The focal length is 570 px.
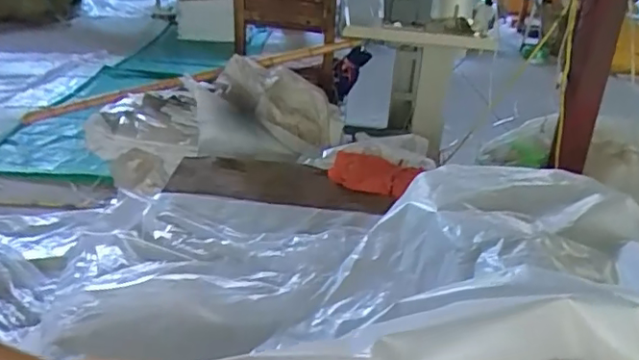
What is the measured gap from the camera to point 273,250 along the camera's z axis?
3.516ft

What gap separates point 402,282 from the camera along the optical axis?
2.421ft

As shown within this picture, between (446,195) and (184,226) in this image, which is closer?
(446,195)

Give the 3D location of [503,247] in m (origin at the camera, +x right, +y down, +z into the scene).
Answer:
(0.200, 0.073, 0.598)

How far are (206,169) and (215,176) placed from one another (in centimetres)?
5.0

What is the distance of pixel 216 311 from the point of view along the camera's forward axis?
956 millimetres

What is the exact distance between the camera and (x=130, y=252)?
1097 mm

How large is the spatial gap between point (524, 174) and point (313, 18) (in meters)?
1.424

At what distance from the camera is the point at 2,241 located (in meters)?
1.943

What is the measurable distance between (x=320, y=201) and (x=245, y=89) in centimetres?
76.0

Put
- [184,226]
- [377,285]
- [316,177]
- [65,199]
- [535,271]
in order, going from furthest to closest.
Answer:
[65,199] → [316,177] → [184,226] → [377,285] → [535,271]

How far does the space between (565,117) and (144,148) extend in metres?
1.411

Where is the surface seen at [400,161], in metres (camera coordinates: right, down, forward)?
(0.220, -0.051, 1.526)

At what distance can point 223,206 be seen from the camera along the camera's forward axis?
1.276 meters

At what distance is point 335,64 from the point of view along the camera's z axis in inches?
93.51

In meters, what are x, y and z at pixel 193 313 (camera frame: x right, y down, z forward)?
(-0.206, 0.221, 0.968)

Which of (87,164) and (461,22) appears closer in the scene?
(461,22)

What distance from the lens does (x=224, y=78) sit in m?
2.056

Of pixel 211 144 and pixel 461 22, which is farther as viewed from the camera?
pixel 461 22

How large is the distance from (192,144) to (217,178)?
30.9 centimetres

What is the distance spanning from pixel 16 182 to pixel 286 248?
1.775 metres

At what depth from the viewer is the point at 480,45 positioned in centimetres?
195.7

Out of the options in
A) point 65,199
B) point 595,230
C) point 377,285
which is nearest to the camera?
point 595,230
